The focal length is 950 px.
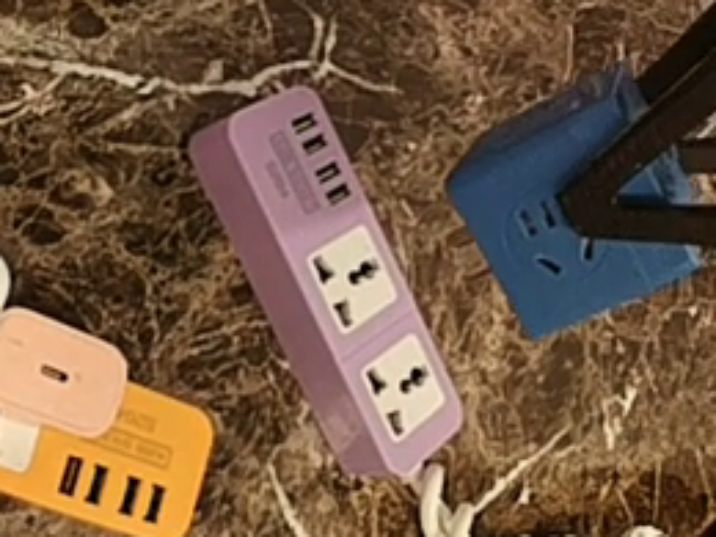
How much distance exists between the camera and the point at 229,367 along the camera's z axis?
1.199ft

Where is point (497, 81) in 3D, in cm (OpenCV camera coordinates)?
(7.5, -9.9, 49.7)

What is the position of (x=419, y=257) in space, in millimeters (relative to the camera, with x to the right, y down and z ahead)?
(29, -5, 439)

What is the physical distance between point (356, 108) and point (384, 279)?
91 mm

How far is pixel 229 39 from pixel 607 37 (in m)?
0.29

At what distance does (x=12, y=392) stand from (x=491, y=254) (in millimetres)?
145

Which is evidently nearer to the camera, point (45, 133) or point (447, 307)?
point (45, 133)

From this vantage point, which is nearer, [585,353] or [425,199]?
[425,199]

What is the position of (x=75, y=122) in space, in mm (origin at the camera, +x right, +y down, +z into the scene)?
(-105, -54, 338)

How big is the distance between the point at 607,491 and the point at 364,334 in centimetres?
21.2

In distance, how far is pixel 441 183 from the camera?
1.495 feet

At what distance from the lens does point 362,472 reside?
383 mm

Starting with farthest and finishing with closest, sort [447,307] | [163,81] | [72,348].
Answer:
[447,307]
[163,81]
[72,348]

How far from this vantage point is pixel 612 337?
52.5 centimetres

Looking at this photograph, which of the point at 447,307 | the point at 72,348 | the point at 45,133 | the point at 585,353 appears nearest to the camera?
the point at 72,348

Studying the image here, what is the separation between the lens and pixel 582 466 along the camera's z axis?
0.49 metres

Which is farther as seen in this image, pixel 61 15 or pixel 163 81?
pixel 163 81

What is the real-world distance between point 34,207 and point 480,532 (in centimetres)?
25.5

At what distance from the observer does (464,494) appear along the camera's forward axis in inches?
17.09

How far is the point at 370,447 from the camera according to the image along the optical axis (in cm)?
37.1

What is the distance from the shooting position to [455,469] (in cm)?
43.2

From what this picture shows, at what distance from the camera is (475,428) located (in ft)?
1.46

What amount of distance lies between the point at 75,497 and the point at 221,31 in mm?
204
